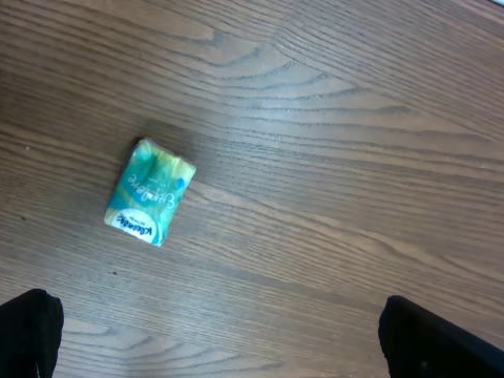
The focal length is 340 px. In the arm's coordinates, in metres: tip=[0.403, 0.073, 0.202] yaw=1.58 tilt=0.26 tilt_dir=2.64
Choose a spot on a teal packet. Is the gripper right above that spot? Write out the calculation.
Teal packet: pixel (158, 173)
Where the gripper would land: (187, 180)
Error right in the picture ~ -0.022 m
Error up in the picture ~ 0.006 m
Picture right, in the arm's axes = (cos(yaw), sin(yaw)) = (cos(1.58), sin(1.58)) = (-0.009, 1.000)
Picture up, in the arm's axes = (-sin(yaw), cos(yaw)) = (-1.000, -0.009)
Move = error right * picture right + error up * picture up = -0.022 * (-0.009, 1.000) + 0.006 * (-1.000, -0.009) = (-0.006, -0.022) m
New position = tip + move = (0.403, 0.073) + (-0.006, -0.022) = (0.397, 0.051) m
Length of the move = sqrt((-0.006)**2 + (-0.022)**2) = 0.023 m
Lined up (within 0.02 m)? 0.023 >= 0.02, so no
